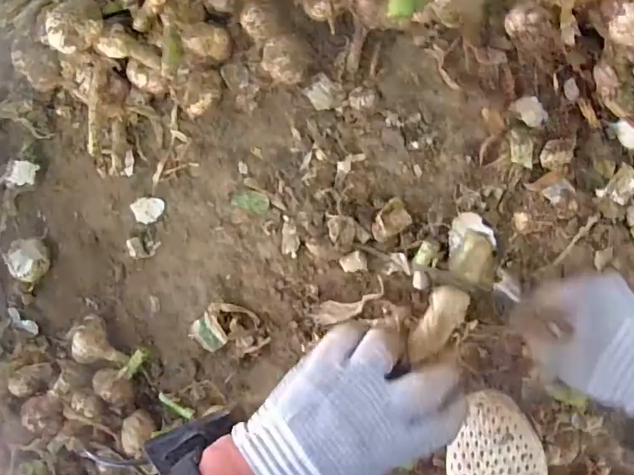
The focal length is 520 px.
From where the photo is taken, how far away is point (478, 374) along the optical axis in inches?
17.47

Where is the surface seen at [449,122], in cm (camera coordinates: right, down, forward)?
(11.7, -10.6, 44.7)

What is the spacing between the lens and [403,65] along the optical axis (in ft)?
1.480

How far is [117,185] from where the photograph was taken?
1.870 ft

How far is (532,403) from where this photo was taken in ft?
1.360

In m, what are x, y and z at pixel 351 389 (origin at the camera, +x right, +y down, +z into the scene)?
(0.018, 0.080, 0.263)

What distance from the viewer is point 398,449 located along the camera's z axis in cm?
25.7

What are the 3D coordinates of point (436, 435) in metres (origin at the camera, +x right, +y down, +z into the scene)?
(0.065, 0.107, 0.260)

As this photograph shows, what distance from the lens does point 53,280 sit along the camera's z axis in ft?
2.047

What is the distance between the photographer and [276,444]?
0.267 meters

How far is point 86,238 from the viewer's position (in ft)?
1.949

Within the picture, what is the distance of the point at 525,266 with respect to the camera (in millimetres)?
423

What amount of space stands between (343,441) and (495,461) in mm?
218
